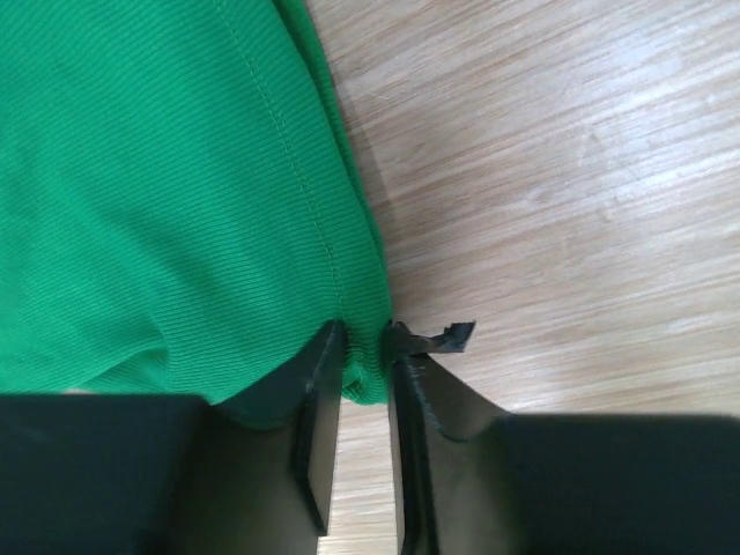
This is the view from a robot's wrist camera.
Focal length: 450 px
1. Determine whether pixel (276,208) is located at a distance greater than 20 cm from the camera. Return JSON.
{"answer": false}
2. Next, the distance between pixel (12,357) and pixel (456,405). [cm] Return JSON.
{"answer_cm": 21.0}
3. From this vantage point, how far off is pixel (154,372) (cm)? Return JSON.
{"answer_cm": 17.7}
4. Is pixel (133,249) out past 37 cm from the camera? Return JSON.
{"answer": false}
